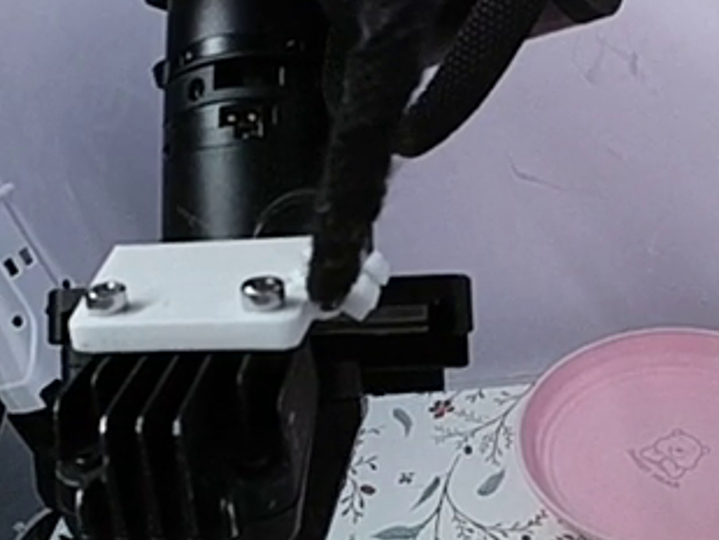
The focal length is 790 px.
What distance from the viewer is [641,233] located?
56.7 cm

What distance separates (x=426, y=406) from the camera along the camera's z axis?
55.5 cm

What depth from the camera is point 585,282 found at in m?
0.593

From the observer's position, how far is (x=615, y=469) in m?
0.458

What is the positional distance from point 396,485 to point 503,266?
19.2cm

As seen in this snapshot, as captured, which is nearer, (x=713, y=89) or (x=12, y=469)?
(x=713, y=89)

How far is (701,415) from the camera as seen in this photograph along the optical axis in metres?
0.476

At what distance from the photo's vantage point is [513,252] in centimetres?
58.8

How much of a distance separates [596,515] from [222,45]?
35.5cm

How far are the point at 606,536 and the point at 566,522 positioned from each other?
2.6 centimetres

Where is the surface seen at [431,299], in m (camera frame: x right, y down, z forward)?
(0.017, 0.007, 0.182)

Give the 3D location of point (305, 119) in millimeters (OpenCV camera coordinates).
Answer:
(-13, -37, 191)

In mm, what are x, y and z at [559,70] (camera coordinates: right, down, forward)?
(136, -134, 514)

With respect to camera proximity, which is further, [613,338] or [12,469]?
[12,469]

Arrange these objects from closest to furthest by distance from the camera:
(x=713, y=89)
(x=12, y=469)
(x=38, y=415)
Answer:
(x=38, y=415)
(x=713, y=89)
(x=12, y=469)

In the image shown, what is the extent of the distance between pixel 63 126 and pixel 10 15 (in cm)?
9.7

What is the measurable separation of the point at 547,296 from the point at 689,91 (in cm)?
19.1

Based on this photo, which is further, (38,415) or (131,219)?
(131,219)

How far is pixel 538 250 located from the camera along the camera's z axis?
0.584 metres

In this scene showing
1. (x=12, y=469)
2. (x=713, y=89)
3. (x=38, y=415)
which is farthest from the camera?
(x=12, y=469)

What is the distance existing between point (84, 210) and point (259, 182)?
0.467 m

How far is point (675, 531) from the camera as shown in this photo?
40.6cm

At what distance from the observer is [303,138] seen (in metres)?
0.190
